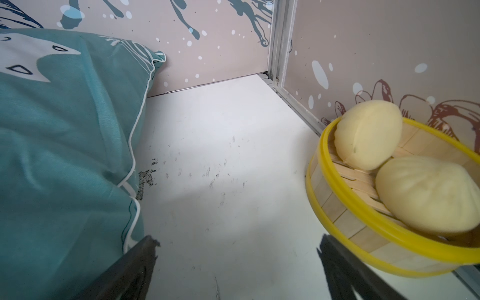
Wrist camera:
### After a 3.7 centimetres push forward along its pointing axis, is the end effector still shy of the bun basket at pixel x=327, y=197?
yes

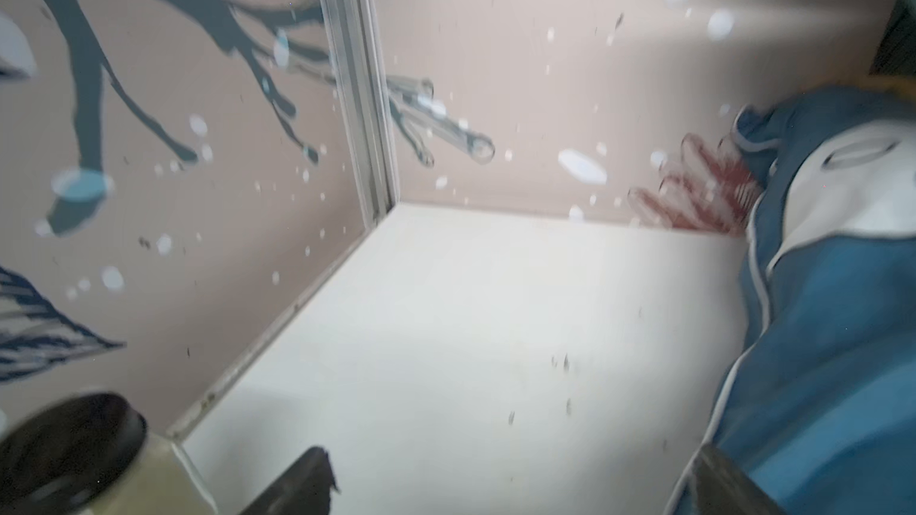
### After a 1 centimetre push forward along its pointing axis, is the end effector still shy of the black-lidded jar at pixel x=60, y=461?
yes

